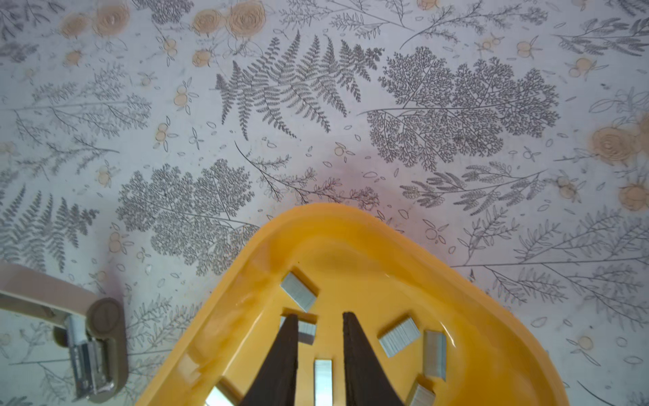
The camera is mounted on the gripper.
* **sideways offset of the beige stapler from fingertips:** left: 16.0 centimetres
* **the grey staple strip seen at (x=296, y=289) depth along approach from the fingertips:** 5.8 centimetres
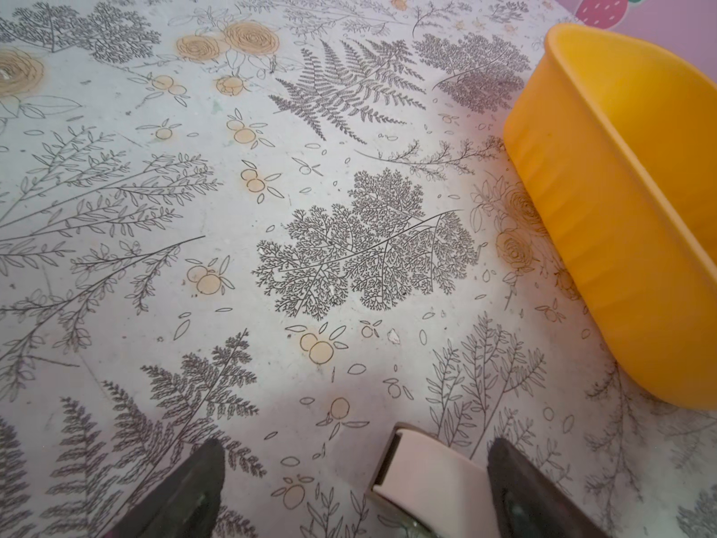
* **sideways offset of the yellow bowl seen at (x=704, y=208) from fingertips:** right: 27.6 centimetres
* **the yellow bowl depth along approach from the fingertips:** 17.2 centimetres
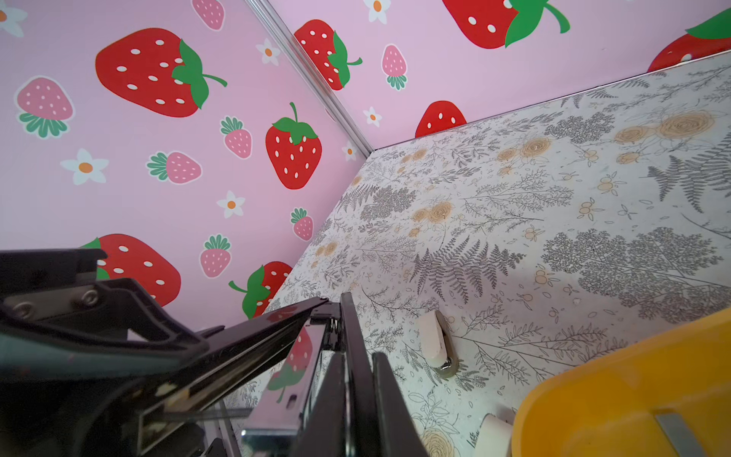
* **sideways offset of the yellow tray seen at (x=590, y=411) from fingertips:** right: 16.8 centimetres
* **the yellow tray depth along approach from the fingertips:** 4.5 centimetres
